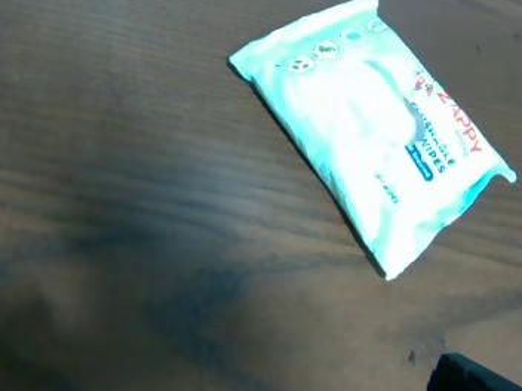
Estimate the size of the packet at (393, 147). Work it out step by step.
Physical span ≈ 12.2 cm
Edges: (301, 19), (449, 224)
Span in pixels = sqrt((449 - 301)^2 + (224 - 19)^2) = 253 px
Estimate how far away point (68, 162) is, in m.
0.20
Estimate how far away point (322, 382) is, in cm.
19.3
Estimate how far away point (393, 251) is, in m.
0.21
